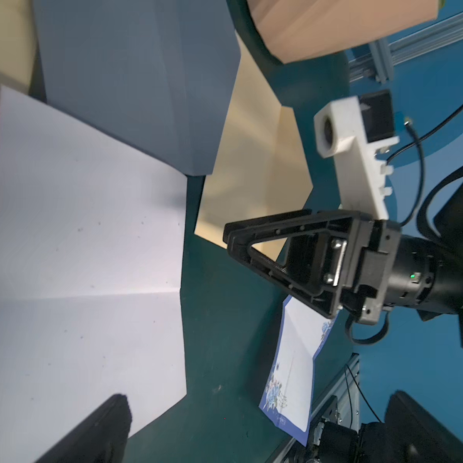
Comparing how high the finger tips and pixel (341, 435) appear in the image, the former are higher.
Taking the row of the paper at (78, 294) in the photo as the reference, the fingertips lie below it.
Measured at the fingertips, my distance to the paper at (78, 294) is 12.6 centimetres.
